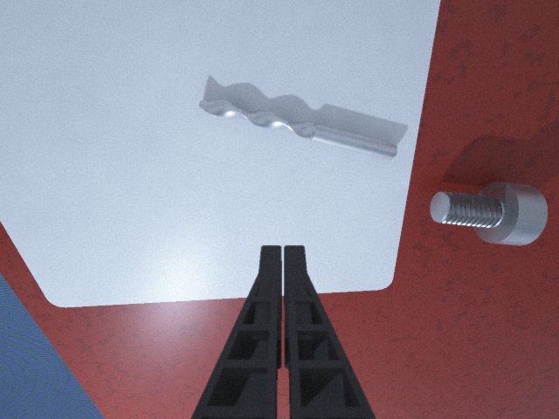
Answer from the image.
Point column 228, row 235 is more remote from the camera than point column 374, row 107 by 0.042 metres.
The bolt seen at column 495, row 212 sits 0.186 metres from the camera.
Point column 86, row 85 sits 0.170 metres from the camera.
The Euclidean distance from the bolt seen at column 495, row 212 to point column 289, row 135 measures 0.130 metres.
